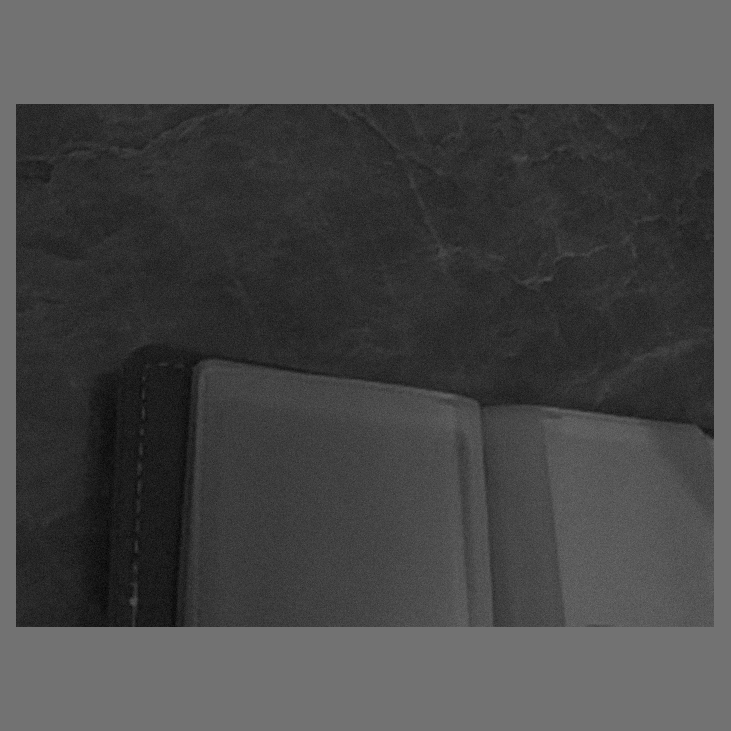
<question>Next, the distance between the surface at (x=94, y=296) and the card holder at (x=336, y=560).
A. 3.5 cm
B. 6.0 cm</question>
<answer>B</answer>
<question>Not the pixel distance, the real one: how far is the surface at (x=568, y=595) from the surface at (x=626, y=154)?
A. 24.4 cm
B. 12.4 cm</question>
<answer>B</answer>
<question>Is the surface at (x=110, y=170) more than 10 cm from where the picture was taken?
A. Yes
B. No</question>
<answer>A</answer>
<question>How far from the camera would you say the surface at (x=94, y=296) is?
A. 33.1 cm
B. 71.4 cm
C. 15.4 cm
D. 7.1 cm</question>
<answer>C</answer>
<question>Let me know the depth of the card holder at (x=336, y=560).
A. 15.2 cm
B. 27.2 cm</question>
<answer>A</answer>
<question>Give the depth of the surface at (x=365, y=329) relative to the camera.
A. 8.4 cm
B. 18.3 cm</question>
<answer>B</answer>
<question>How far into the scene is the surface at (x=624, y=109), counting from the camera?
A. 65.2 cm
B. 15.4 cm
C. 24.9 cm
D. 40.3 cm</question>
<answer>C</answer>
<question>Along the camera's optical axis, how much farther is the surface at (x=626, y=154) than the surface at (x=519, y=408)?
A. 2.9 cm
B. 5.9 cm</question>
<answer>B</answer>
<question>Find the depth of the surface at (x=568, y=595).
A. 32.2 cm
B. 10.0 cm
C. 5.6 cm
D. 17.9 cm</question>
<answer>D</answer>
